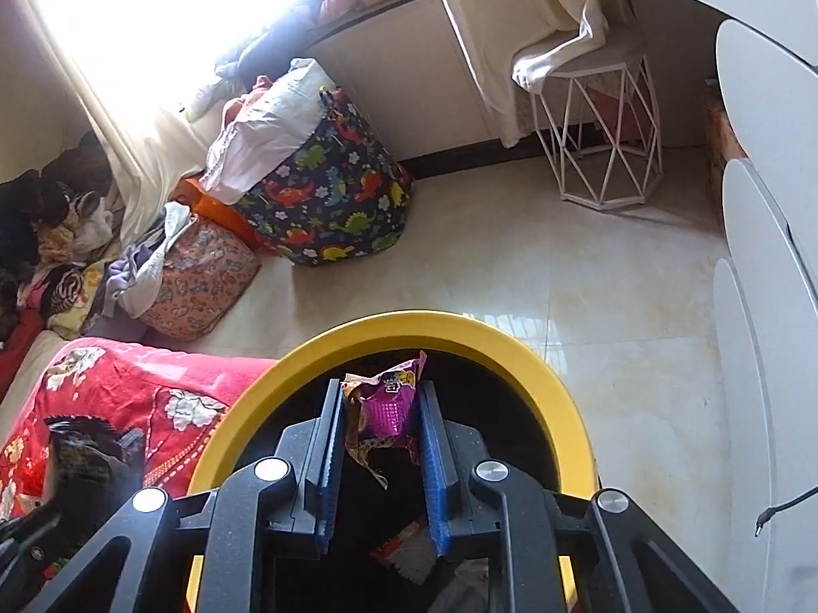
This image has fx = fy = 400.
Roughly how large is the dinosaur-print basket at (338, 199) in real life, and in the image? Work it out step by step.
Actual size ≈ 49.9 cm
Edge pixels: (288, 257), (378, 141)
Size in pixels = √((378 - 288)² + (257 - 141)²) = 147 px
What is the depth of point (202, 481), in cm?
25.6
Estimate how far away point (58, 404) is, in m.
0.524
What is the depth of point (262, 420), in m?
0.297
